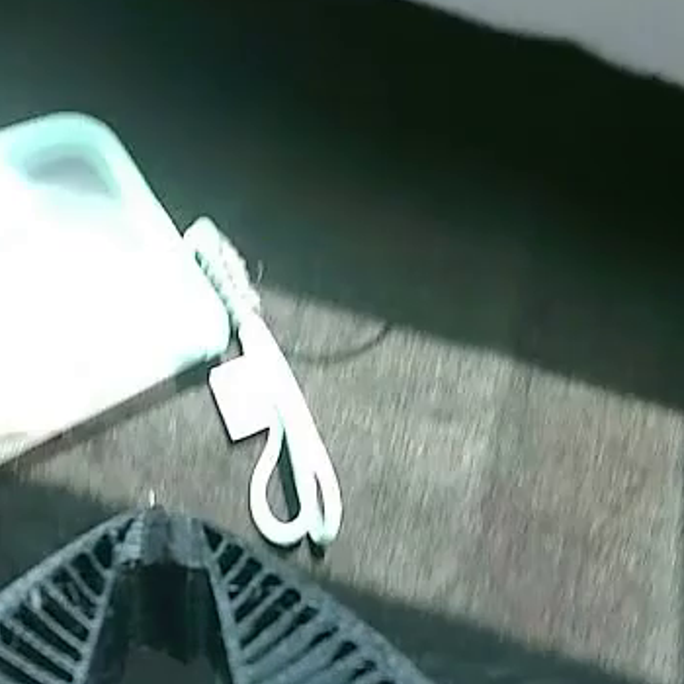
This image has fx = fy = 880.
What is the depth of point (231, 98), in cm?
42.3
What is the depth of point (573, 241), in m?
0.413
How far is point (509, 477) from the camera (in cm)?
37.2
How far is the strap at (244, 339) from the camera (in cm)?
39.3
